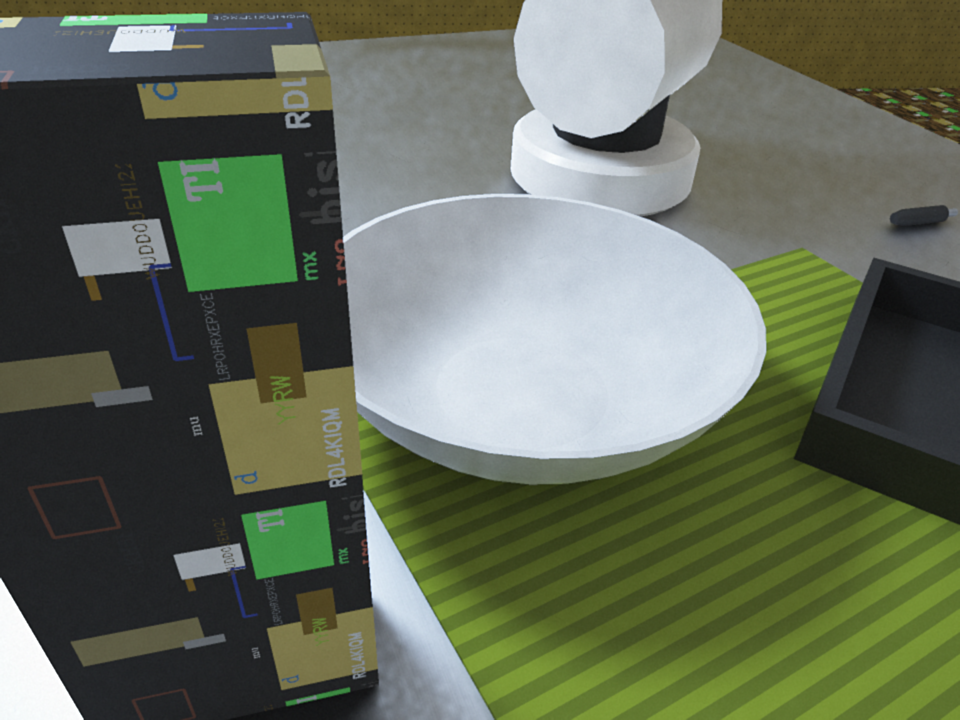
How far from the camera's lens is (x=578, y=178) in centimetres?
47.0

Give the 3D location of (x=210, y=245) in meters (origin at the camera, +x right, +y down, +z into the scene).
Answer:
(-0.047, -0.020, 0.128)

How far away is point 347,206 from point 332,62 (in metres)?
0.306

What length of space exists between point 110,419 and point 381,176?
0.401 meters

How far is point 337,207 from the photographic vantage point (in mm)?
130

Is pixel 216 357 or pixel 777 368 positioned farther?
pixel 777 368

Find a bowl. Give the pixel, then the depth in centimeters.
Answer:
(543,336), 36.8 centimeters

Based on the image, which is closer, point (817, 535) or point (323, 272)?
point (323, 272)

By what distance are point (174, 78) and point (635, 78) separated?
14.40 inches

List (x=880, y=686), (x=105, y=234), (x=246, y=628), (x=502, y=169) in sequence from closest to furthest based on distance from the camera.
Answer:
(x=105, y=234) → (x=246, y=628) → (x=880, y=686) → (x=502, y=169)

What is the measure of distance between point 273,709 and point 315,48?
18.9 cm

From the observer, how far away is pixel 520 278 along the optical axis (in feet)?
1.250

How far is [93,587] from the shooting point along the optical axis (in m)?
0.172

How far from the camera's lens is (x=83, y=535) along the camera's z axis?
0.161 metres

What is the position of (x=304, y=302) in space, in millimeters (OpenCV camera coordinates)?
(-33, -11, 140)

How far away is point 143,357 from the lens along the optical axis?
13.8 centimetres

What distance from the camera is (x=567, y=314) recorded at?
374 millimetres

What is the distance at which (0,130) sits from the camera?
0.358 feet
